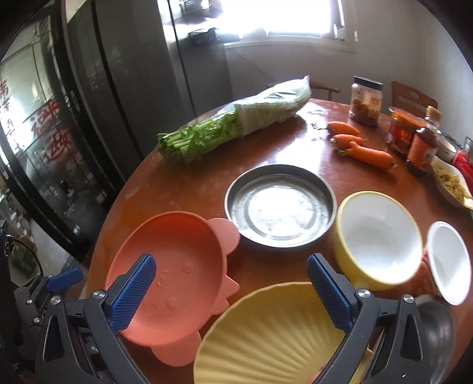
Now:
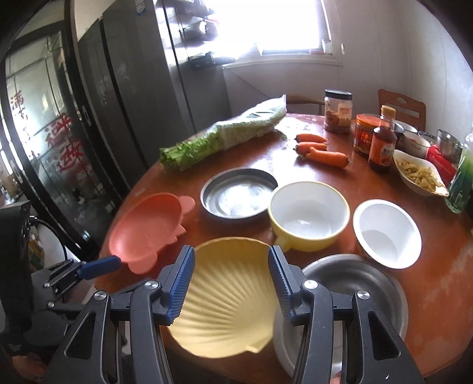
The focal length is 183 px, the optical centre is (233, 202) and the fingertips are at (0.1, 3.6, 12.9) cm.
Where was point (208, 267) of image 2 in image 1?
[255, 325]
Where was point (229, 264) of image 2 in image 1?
[283, 318]
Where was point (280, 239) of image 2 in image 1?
[360, 283]
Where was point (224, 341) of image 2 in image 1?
out of view
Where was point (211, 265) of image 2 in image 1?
[258, 322]
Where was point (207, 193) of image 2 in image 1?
[231, 199]
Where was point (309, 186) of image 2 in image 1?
[374, 199]
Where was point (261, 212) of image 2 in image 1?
[319, 236]
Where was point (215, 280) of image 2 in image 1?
[265, 341]
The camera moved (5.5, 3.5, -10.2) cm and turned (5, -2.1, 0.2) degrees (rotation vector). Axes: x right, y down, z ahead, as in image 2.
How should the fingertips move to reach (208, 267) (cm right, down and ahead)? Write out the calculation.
In image 1: (255, 325)
Lens distortion: too large to triangulate
Estimated depth ≈ 22.5 cm
Right of the camera ≈ -3.2 cm
Down from the camera ≈ 8.4 cm
From the fingertips = (right, down, depth) - fingertips = (-3.2, 8.4, 22.5) - (0.1, 3.6, 12.9) = (-3.3, 4.8, 9.6) cm
Would closing now pinch that exact spot? no
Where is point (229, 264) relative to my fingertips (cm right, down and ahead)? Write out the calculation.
In image 1: (283, 318)
Lens distortion: too large to triangulate
Estimated depth ≈ 22.5 cm
Right of the camera ≈ -0.5 cm
Down from the camera ≈ 8.0 cm
From the fingertips = (right, down, depth) - fingertips = (-0.5, 8.0, 22.5) - (0.1, 3.6, 12.9) = (-0.6, 4.4, 9.6) cm
Would closing now pinch that exact spot? no
